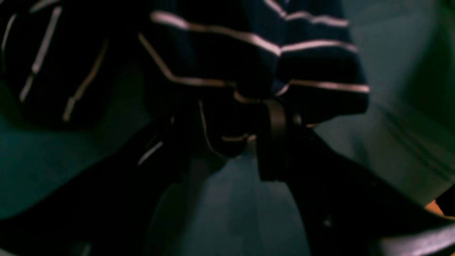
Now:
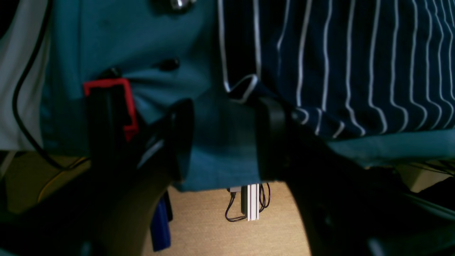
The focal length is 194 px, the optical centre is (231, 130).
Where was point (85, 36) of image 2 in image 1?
out of view
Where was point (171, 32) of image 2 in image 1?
out of view
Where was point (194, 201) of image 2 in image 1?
out of view
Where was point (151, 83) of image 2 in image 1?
out of view
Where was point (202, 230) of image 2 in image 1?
out of view
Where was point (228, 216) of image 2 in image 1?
out of view
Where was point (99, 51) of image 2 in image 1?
out of view
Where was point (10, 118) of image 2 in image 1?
out of view
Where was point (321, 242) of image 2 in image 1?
on the gripper
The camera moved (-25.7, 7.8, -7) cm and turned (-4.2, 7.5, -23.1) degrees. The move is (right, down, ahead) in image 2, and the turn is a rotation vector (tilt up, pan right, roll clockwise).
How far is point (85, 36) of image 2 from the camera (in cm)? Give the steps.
Match in image 1: out of view, so can't triangulate
Depth by eye ≈ 13.1 cm
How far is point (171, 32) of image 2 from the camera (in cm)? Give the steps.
Match in image 1: out of view, so can't triangulate
Depth by eye ≈ 14.6 cm
